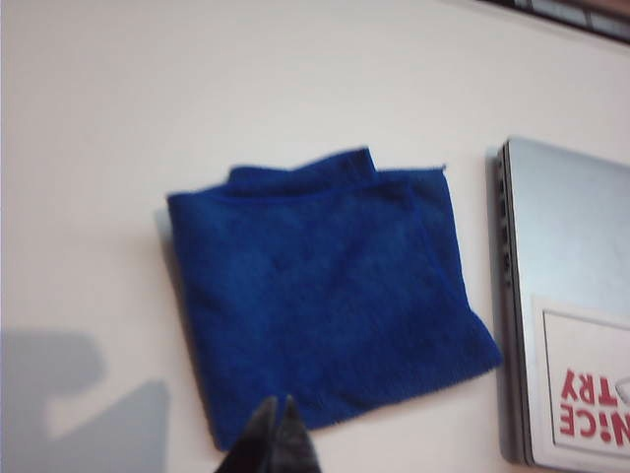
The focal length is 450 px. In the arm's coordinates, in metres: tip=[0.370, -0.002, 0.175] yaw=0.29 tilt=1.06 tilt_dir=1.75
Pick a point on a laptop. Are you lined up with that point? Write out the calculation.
Laptop: pixel (563, 199)
Where the gripper would land if lowered vertically: (239, 468)
Offset right in the image ≈ 0.210 m
Offset up in the image ≈ 0.178 m
Image right, in the arm's axes = (cos(yaw), sin(yaw)) = (cos(0.29), sin(0.29)) = (0.958, 0.286)
Image up, in the arm's axes = (-sin(yaw), cos(yaw)) = (-0.286, 0.958)
Move = offset right × image right + offset up × image up = 0.210 × (0.958, 0.286) + 0.178 × (-0.286, 0.958) = (0.150, 0.231) m
Target = tip + move = (0.370, -0.002) + (0.150, 0.231) = (0.520, 0.229) m
Distance to move = √(0.150² + 0.231²) = 0.275 m
Lined up (within 0.02 m)? 0.275 ≥ 0.02, so no
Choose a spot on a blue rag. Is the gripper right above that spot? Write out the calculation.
Blue rag: pixel (320, 266)
Where the gripper would land if lowered vertically: (239, 468)
Offset right in the image ≈ 0.035 m
Offset up in the image ≈ 0.106 m
Image right, in the arm's axes = (cos(yaw), sin(yaw)) = (cos(0.29), sin(0.29)) = (0.958, 0.286)
Image up, in the arm's axes = (-sin(yaw), cos(yaw)) = (-0.286, 0.958)
Move = offset right × image right + offset up × image up = 0.035 × (0.958, 0.286) + 0.106 × (-0.286, 0.958) = (0.003, 0.112) m
Target = tip + move = (0.370, -0.002) + (0.003, 0.112) = (0.373, 0.110) m
Distance to move = √(0.003² + 0.112²) = 0.112 m
Lined up (within 0.02 m)? 0.112 ≥ 0.02, so no
